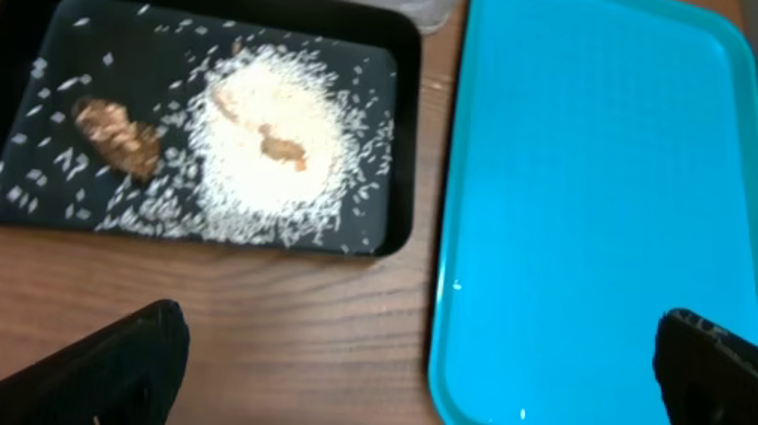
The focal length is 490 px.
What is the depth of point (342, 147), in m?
0.362
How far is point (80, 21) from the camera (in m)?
0.341
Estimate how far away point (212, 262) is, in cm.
31.8
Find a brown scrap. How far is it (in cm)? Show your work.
Position in the image: (124, 139)
Edges: (102, 155), (127, 120)
Size in the image = √((127 − 102)² + (155 − 120)²) = 43 px
Physical size ≈ 2.6 cm
Distance from the camera = focal length × physical size / size in the image = 490 × 2.6 / 43 = 29.6 cm
